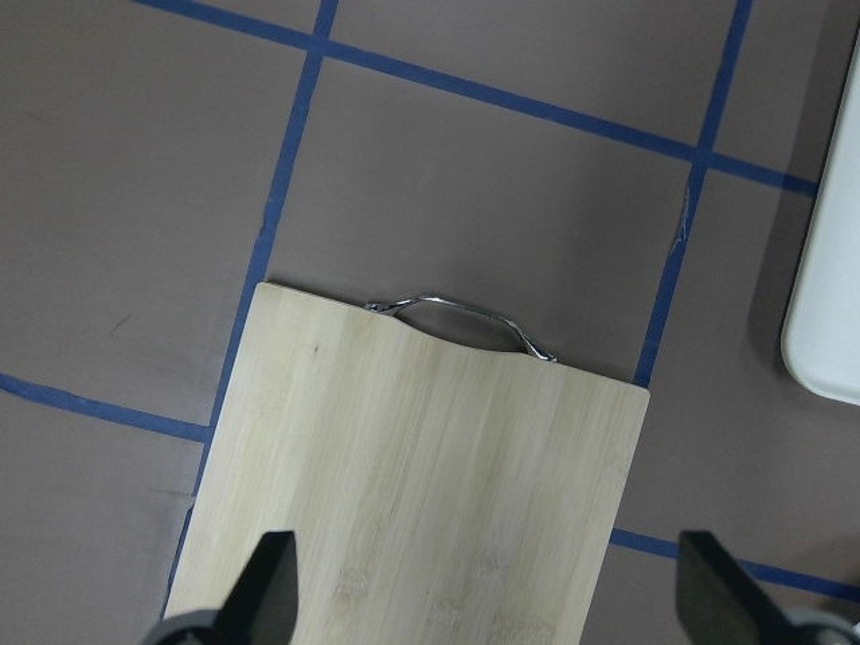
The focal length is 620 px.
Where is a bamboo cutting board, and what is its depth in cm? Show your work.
Position in the image: (444, 476)
Edges: (213, 447), (602, 556)
Apparent size = √((602 − 213)² + (556 − 447)²) = 404 px
Physical size ≈ 24.0 cm
Depth = focal length × physical size / apparent size = 620 × 24.0 / 404 = 36.8 cm
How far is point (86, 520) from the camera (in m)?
0.373
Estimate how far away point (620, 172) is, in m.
0.380
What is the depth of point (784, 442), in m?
0.388
